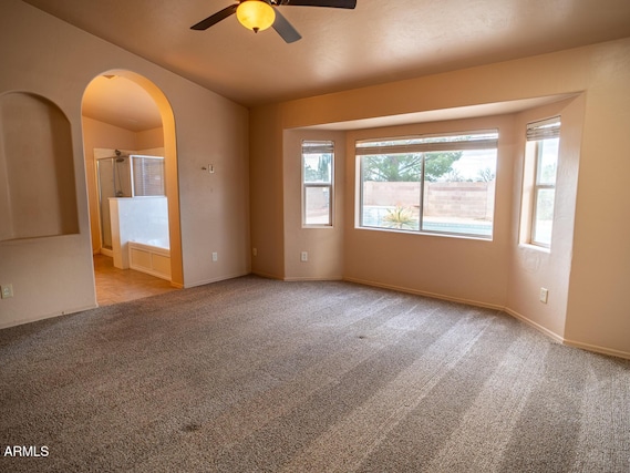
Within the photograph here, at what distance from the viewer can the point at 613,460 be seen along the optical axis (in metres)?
1.78

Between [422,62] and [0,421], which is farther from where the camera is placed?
[422,62]

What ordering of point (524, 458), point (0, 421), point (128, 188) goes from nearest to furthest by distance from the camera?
point (524, 458), point (0, 421), point (128, 188)

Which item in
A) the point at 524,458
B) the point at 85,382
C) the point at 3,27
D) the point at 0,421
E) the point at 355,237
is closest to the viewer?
the point at 524,458

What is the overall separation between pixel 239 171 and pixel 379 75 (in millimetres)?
2547

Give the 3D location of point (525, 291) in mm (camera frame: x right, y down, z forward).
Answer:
(2163, 568, 3588)

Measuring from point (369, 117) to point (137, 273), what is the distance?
4.34 metres

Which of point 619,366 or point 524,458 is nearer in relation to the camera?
point 524,458

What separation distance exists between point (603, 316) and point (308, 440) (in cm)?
267

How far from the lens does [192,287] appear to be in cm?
489

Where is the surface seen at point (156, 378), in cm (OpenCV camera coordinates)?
(-114, 102, 259)

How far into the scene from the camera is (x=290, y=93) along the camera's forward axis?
4.63m

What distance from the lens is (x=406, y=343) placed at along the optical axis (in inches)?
122

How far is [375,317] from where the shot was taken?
3736mm

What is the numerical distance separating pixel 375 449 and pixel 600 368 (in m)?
2.05

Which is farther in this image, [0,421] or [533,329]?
[533,329]

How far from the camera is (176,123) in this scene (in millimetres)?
4567

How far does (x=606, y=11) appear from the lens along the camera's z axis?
2370 mm

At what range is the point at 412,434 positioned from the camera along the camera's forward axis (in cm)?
197

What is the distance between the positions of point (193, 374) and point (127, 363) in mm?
590

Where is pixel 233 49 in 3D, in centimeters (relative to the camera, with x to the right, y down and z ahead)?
(-84, -192, 366)

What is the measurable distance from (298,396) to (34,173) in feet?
11.5

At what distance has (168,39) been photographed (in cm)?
364
